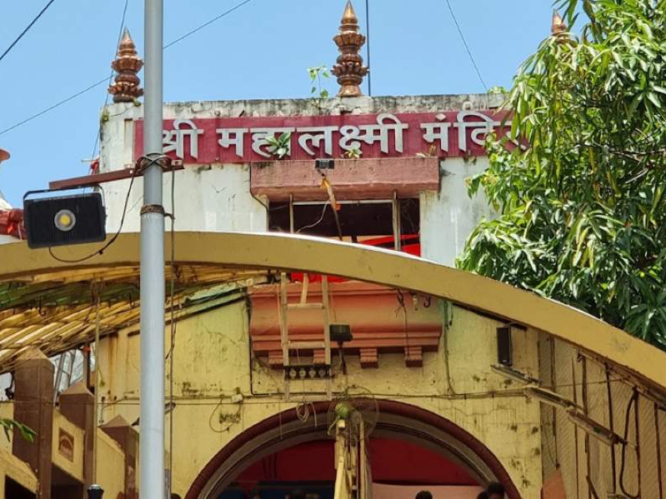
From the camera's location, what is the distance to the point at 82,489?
1219 centimetres

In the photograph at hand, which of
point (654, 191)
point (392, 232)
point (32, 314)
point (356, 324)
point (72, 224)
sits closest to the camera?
point (72, 224)

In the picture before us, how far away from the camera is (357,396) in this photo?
52.7 feet

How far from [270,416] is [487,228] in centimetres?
387

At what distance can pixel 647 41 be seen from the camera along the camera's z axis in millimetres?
11672

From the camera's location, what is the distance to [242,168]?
57.9ft

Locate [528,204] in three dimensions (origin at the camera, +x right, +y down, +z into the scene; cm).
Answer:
(180, -41, 1328)

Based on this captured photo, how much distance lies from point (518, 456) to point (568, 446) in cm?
140

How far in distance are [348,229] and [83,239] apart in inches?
436

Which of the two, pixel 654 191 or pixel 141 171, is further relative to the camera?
pixel 654 191

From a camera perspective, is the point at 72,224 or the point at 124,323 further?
the point at 124,323

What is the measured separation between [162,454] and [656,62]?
591cm

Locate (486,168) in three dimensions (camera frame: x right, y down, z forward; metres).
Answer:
(1.82, -0.96, 17.17)

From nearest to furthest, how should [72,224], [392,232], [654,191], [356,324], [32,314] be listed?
[72,224], [32,314], [654,191], [356,324], [392,232]

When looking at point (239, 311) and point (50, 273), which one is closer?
point (50, 273)

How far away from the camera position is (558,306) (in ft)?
27.2

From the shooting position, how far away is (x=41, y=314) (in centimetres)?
990

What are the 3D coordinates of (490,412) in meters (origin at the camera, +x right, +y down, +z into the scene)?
(1.75, 1.81, 16.04)

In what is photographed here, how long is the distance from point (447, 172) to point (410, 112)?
0.94m

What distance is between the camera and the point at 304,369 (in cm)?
1620

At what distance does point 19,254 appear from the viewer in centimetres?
832

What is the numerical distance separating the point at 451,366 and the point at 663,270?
4.67m

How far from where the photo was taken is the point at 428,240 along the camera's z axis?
1726 centimetres
